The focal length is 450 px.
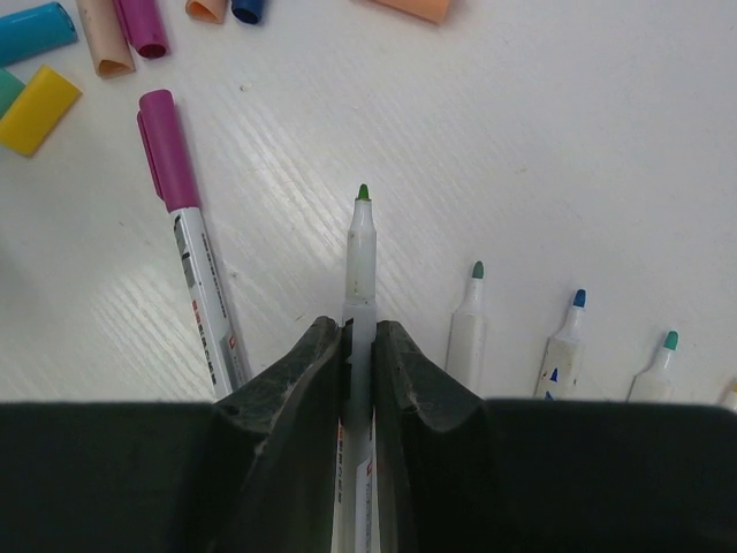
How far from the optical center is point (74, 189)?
0.16 meters

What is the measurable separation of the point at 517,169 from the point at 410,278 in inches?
2.31

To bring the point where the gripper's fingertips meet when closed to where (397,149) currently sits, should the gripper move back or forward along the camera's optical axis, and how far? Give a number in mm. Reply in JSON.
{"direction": "forward", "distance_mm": 20}

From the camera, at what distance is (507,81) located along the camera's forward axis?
173mm

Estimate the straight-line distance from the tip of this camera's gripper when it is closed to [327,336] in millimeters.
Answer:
30

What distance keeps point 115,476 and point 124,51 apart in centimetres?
17.1

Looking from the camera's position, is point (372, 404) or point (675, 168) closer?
point (372, 404)

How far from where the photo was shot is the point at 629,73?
17.7 centimetres

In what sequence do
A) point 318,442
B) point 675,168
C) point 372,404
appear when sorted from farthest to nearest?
point 675,168 → point 372,404 → point 318,442

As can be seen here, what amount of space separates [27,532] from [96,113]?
0.555ft

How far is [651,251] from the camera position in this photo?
0.575 ft

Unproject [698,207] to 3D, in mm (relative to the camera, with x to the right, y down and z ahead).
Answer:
(132, -26, 178)

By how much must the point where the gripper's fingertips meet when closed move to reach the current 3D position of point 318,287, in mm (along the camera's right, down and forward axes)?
(-15, -13, 15)

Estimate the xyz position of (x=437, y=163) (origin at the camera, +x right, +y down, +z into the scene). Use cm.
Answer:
(2.7, -4.1, 17.0)

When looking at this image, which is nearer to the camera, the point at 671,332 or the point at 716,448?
the point at 716,448

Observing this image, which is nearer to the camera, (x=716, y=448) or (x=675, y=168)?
(x=716, y=448)

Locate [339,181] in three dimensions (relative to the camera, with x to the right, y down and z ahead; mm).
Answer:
(-10, -34, 167)

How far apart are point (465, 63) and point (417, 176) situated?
48 millimetres

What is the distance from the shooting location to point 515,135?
17.3 centimetres

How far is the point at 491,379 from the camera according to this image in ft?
0.55

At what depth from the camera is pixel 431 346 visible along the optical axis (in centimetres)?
16.7

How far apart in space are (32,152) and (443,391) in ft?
0.54

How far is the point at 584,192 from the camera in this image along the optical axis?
0.571 ft

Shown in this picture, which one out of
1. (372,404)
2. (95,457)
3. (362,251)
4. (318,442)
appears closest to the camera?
(95,457)

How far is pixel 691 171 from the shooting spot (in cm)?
17.8

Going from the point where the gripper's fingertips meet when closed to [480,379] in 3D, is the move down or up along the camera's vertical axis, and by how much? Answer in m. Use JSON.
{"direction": "down", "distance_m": 0.021}

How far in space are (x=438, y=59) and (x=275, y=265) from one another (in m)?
0.10
